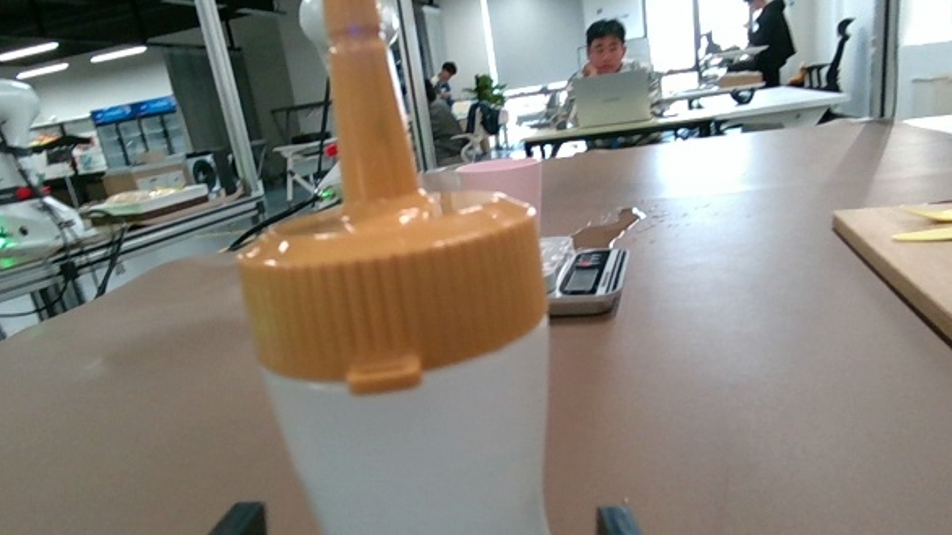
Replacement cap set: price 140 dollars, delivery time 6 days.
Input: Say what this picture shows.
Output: A white bottle with an orange ribbed cap and nozzle stands close to the camera on a brown table, with a man at a laptop and other people in an office or lab behind it.
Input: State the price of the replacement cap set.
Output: The replacement cap set costs 140 dollars.
Input: wrist view, fingers at the point at column 427, row 506, up or down?
Output: up
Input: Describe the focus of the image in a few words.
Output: Slightly soft and blurry overall.
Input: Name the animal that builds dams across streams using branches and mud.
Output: The beaver builds dams across streams.
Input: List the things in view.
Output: In view are a white bottle with an orange cap, a pink cup, a small silver device, a wooden board, a laptop, people, desks, chairs, a plant and white robot arms.
